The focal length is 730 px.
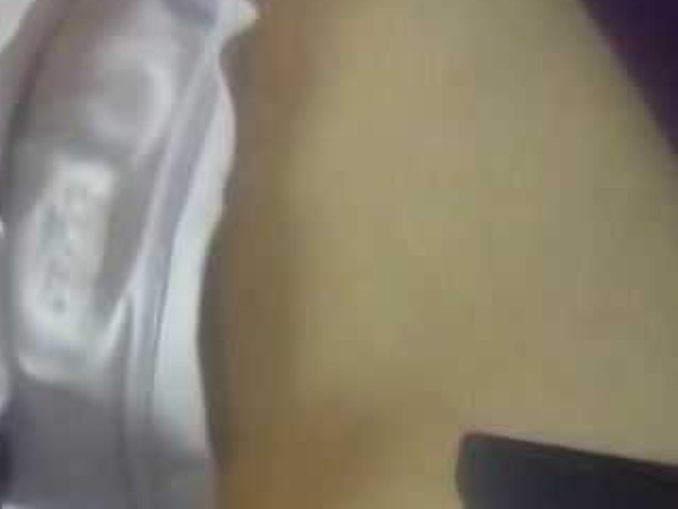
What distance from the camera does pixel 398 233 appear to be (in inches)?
8.18

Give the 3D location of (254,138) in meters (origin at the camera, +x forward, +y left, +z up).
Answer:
(0.216, 0.025, 0.035)

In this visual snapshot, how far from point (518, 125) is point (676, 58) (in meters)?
0.054

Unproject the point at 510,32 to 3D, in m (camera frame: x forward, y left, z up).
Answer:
(0.224, -0.057, 0.071)

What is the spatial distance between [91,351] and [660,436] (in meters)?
0.166

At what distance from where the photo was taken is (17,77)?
0.212 m

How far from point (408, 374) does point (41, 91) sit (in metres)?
0.146

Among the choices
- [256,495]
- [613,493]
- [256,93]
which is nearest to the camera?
[613,493]

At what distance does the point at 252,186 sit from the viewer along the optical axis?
0.212 metres

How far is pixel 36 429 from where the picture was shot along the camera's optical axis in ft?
0.618

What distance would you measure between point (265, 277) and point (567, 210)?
9.2 cm

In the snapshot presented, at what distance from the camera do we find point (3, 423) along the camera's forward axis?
188 millimetres

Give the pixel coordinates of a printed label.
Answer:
(70, 250)

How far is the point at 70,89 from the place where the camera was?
0.719 feet

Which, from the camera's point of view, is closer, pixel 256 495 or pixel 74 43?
pixel 256 495

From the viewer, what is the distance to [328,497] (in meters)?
0.189

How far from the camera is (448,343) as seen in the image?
0.200 meters
